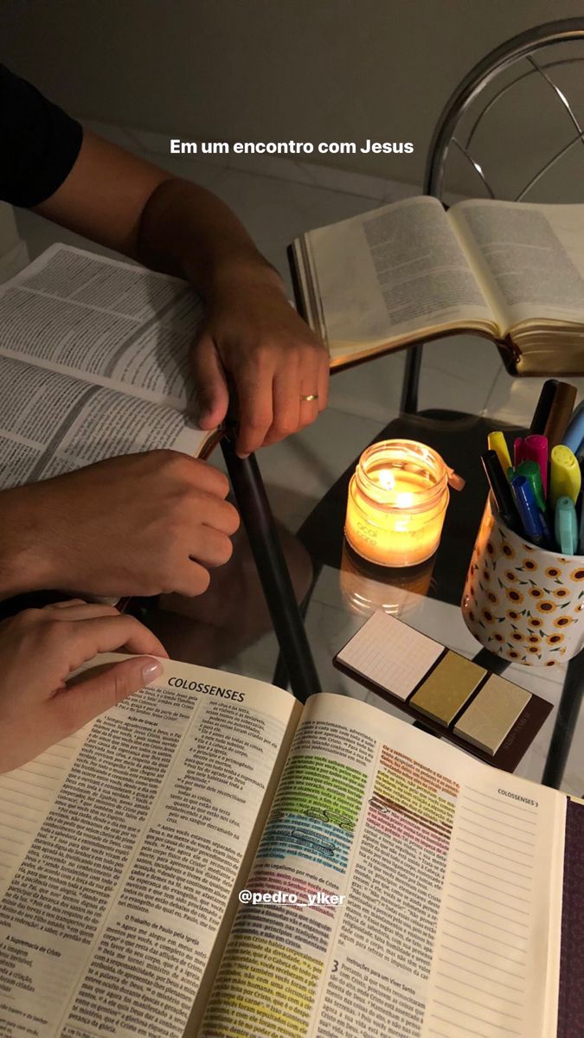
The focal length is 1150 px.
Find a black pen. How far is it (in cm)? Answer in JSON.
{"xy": [501, 491], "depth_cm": 72.8}
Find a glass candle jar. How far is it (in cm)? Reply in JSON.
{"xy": [397, 503], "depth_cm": 80.1}
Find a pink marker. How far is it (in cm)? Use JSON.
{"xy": [537, 455], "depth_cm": 72.2}
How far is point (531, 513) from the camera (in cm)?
70.5
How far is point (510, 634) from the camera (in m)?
0.758
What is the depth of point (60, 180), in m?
1.037
